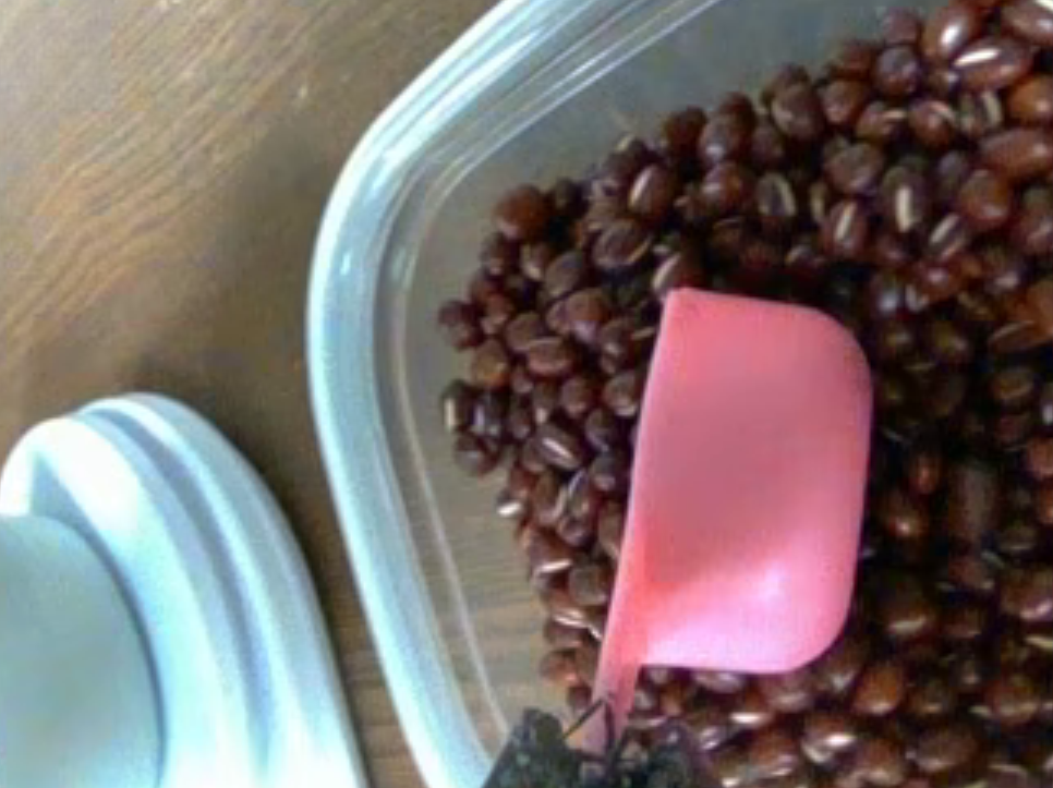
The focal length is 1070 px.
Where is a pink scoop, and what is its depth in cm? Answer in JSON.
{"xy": [740, 537], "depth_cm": 10.8}
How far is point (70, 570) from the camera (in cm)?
28.0
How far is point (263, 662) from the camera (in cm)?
27.7
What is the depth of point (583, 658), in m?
0.154
